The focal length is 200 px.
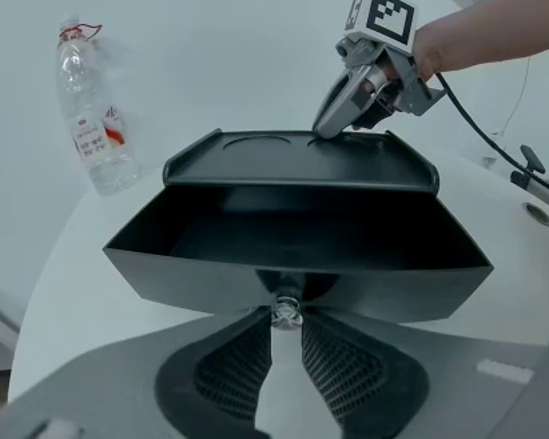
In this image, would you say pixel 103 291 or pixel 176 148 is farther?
pixel 176 148

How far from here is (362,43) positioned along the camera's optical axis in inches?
6.72

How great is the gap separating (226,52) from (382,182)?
39.1 cm

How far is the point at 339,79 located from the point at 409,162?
6.33 inches

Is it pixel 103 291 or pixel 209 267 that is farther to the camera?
pixel 103 291

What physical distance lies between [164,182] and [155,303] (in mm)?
105

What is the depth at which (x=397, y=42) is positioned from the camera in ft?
0.479

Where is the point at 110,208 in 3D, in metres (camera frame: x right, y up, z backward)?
(-0.260, 0.015, -0.270)

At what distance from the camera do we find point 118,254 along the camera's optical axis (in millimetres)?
119

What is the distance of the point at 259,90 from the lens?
1.277 ft

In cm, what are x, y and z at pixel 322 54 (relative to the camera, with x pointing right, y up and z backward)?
(11.0, 38.5, -37.9)

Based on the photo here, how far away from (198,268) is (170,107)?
373mm

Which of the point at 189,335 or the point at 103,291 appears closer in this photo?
the point at 189,335

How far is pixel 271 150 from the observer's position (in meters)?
0.203

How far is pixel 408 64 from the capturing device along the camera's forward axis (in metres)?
0.158

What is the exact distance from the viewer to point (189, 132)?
384mm

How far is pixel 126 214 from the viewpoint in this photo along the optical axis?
0.256 metres
